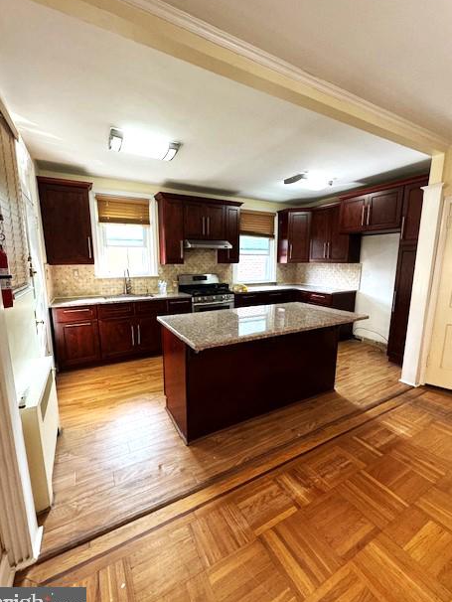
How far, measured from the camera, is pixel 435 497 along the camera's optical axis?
1652 mm

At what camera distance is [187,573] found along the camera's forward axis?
1225 mm

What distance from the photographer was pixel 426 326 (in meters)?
2.97

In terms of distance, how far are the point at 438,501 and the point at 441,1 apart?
2674 millimetres

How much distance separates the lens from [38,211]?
3.11 meters

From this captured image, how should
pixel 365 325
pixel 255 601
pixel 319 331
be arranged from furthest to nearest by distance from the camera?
pixel 365 325
pixel 319 331
pixel 255 601

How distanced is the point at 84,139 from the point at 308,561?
12.2 feet

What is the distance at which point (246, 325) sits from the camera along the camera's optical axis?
2182 millimetres

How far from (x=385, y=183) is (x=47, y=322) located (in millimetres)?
4898

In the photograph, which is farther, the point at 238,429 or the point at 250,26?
the point at 238,429

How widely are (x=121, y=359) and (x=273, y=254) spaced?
11.9 ft

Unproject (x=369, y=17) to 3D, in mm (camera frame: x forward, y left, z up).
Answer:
(1288, -697, 1386)

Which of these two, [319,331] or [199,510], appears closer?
[199,510]

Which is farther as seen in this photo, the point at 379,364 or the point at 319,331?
the point at 379,364

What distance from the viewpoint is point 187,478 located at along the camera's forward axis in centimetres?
176

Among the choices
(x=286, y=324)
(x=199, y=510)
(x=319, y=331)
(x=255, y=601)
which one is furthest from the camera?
(x=319, y=331)

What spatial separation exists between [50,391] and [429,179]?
4.20m

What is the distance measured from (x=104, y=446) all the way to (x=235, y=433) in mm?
1072

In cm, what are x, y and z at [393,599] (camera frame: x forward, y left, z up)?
(114, -74, -132)

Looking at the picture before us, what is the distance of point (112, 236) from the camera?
403cm

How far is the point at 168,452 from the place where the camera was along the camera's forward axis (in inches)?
78.4

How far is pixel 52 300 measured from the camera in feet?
11.5

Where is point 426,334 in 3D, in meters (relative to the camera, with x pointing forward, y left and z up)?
(3.00, -2.29, -0.38)
